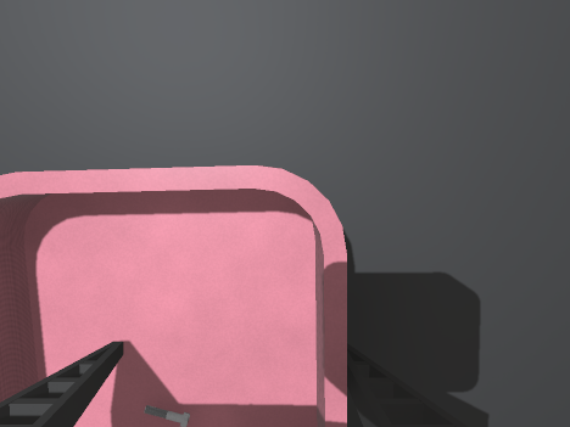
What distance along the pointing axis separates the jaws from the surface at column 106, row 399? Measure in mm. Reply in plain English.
The gripper's remaining advance to be level with the surface at column 106, row 399 is 6 millimeters.
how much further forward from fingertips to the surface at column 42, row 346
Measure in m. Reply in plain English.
Looking down the gripper's axis, the fingertips are behind the surface at column 42, row 346 by 0.006 meters.
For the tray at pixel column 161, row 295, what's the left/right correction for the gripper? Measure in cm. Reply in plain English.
The arm's lateral step to align the jaws with the tray at pixel column 161, row 295 is 2.5 centimeters to the left.
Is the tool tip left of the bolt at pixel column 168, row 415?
no
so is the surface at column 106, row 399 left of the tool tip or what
yes
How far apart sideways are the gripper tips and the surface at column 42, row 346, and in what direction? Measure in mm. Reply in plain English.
Measured left/right from the fingertips, the surface at column 42, row 346 sits 71 millimeters to the left.
